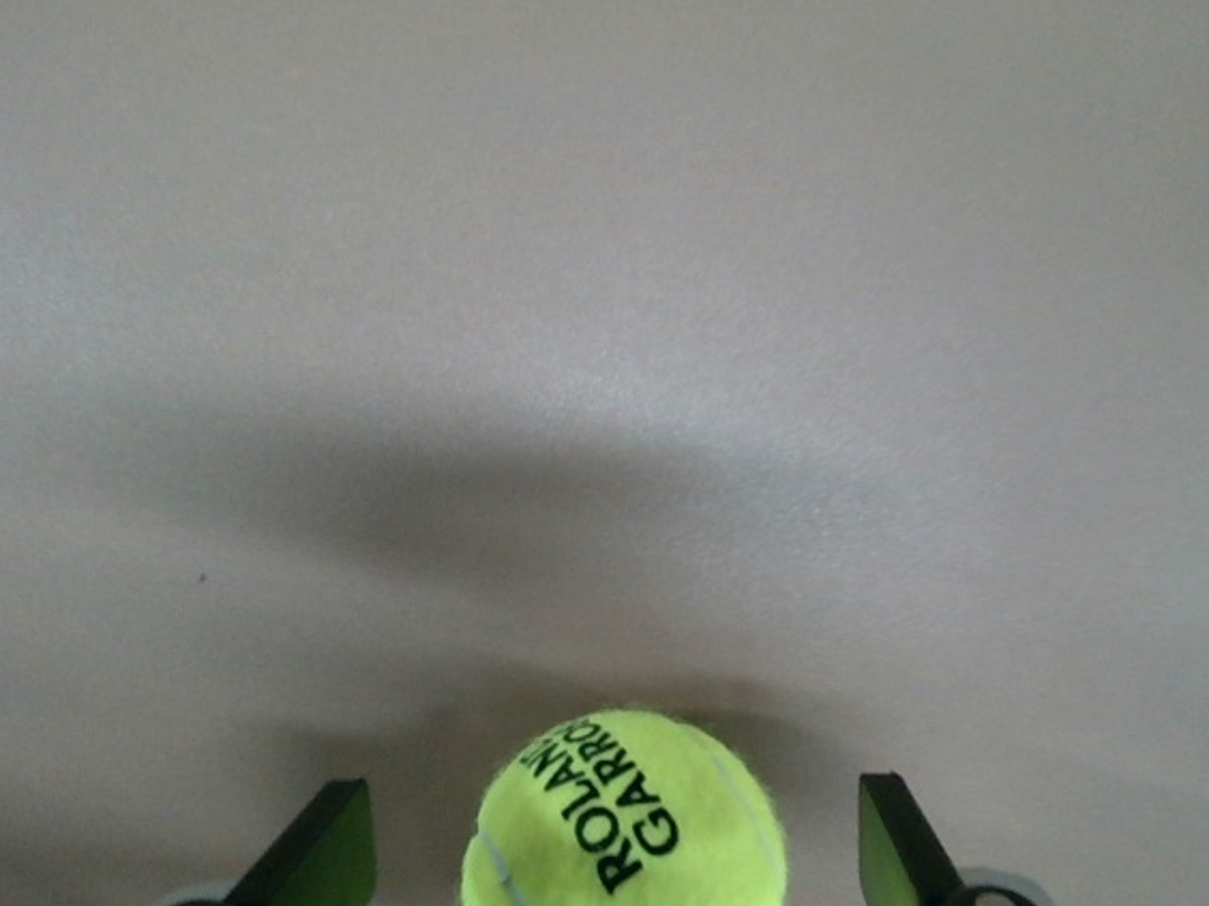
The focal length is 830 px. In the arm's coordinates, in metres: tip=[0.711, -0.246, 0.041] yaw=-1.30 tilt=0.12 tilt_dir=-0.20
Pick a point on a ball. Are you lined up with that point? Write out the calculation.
Ball: at (627, 853)
Where the gripper would land: (616, 799)
Offset right in the picture ≈ 0.002 m
Offset up in the picture ≈ -0.004 m
Picture right, in the arm's axes = (cos(yaw), sin(yaw)) = (cos(-1.30), sin(-1.30)) = (0.267, -0.964)
Picture up, in the arm's axes = (-sin(yaw), cos(yaw)) = (0.964, 0.267)
Move = offset right × picture right + offset up × picture up = 0.002 × (0.267, -0.964) + (-0.004) × (0.964, 0.267) = (-0.003, -0.003) m
New position = tip + move = (0.711, -0.246) + (-0.003, -0.003) = (0.708, -0.249) m
Length of the move = √((-0.003)² + (-0.003)²) = 0.004 m
Lined up (within 0.02 m)? 0.004 < 0.02, so yes
